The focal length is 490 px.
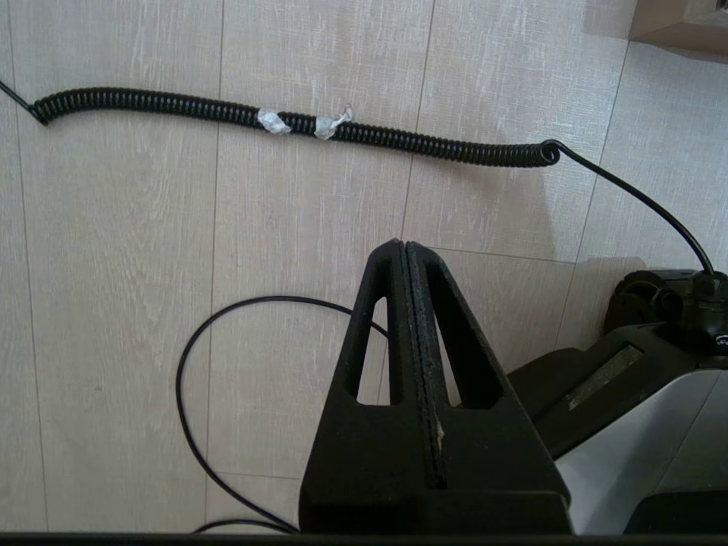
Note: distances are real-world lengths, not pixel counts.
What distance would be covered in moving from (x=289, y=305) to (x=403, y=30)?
0.315 meters

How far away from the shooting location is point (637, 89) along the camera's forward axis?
519 mm

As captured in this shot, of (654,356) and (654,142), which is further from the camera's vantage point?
(654,142)

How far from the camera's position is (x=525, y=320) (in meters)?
0.579

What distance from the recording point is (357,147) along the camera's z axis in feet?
1.723

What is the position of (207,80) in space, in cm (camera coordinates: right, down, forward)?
(-16.0, -19.7, 50.4)

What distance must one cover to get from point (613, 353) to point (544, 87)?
28.3 cm

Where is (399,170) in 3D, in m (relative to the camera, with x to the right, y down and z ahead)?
(0.038, -0.110, 0.533)

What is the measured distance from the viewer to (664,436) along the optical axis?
1.167ft

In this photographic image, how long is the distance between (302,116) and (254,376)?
30.2cm

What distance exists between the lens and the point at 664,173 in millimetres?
541

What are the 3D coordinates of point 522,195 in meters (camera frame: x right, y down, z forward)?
(0.174, -0.085, 0.543)

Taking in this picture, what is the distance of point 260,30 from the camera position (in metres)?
0.494

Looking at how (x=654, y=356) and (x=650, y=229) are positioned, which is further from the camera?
(x=650, y=229)

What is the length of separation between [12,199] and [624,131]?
0.661 metres

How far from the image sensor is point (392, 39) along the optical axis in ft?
1.643

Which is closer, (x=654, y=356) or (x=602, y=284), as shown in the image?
(x=654, y=356)

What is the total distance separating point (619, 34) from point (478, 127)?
16.9 cm

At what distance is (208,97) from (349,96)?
0.145 meters

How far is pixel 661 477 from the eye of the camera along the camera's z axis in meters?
0.367

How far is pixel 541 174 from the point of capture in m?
0.538
